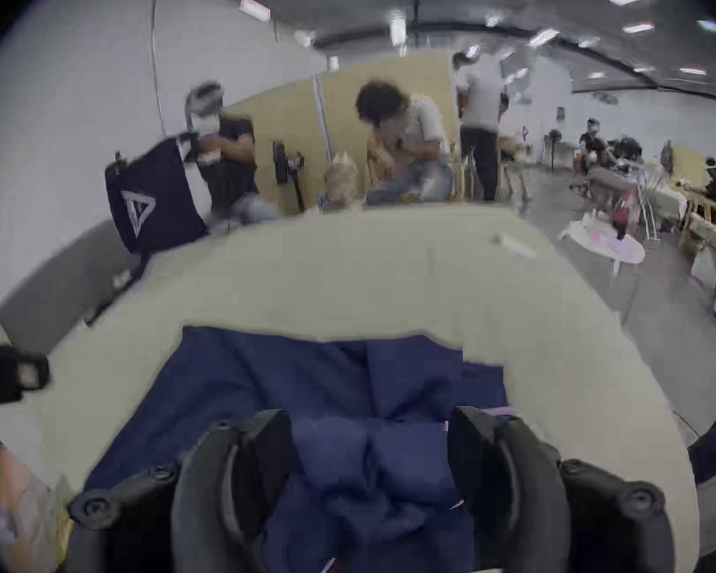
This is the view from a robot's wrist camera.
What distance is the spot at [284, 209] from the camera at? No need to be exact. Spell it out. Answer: Two hundred two centimetres
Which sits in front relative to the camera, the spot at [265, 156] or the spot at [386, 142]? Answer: The spot at [386, 142]
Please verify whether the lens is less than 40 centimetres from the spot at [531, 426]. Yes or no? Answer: Yes
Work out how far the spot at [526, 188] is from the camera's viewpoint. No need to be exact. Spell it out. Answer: Two hundred fifty-one centimetres
